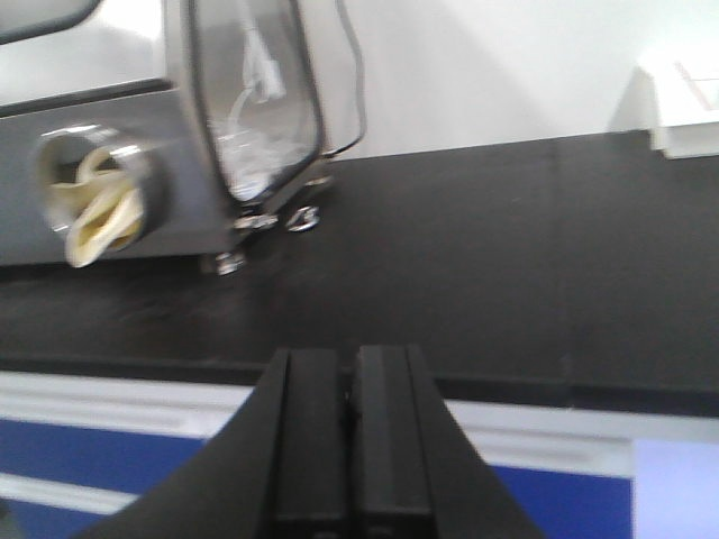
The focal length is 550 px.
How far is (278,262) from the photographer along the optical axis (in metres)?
0.71

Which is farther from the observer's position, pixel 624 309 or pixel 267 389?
pixel 624 309

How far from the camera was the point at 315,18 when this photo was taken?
107.9 cm

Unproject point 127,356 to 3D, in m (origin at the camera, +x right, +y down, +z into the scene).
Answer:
(-0.221, 0.112, 0.562)

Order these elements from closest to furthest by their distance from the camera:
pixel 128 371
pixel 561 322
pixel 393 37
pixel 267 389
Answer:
1. pixel 267 389
2. pixel 561 322
3. pixel 128 371
4. pixel 393 37

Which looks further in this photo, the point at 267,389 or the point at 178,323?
the point at 178,323

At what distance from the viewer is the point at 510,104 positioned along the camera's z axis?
3.420 ft

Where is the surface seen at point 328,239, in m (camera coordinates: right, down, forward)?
(-0.025, -0.008, 0.751)

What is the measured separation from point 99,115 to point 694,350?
0.62m

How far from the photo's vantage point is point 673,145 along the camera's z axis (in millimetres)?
787

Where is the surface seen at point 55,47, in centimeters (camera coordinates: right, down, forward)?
(-32.5, -22.1, 62.2)

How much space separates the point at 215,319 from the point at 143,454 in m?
0.17

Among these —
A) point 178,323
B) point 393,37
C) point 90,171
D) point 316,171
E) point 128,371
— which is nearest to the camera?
point 128,371

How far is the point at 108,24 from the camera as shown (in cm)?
60.1

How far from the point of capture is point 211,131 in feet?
2.15

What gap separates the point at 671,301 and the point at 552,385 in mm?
145

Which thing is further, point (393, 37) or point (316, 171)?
point (393, 37)

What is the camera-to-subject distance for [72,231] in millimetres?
663

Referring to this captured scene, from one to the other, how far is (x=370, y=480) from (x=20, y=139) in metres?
0.74

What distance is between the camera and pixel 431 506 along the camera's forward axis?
0.07 metres

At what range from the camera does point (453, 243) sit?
2.161 ft

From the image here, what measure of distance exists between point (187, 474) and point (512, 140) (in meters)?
1.07

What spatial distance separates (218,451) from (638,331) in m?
0.43
